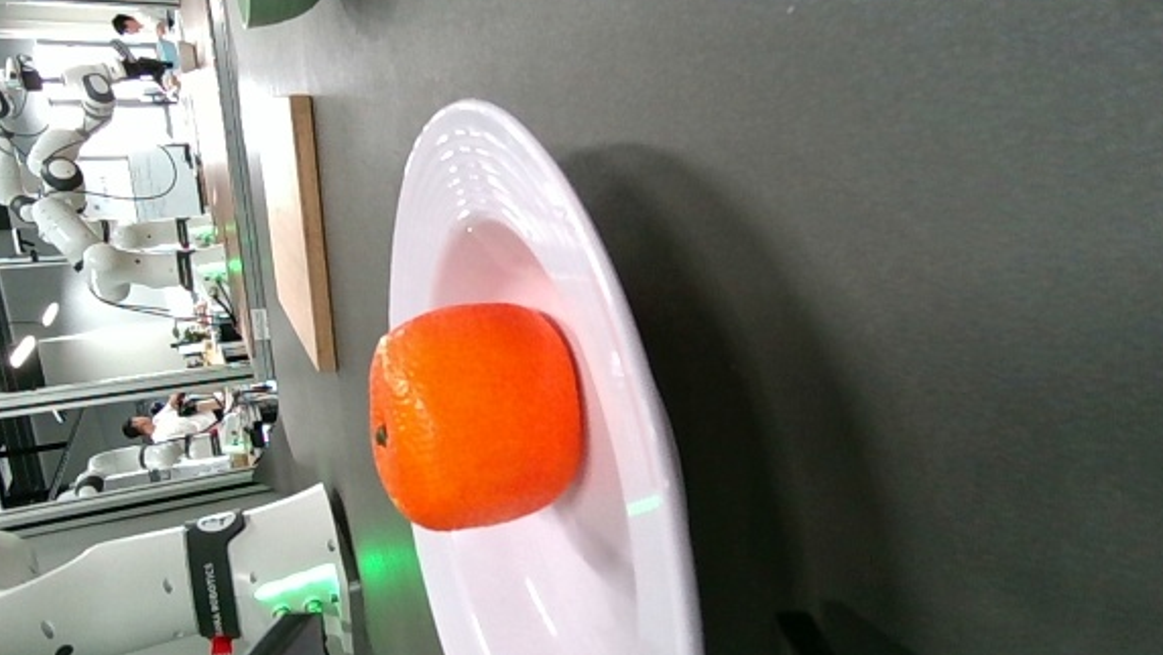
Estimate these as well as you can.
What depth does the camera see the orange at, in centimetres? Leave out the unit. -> 21.1
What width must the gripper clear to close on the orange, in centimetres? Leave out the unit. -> 6.2
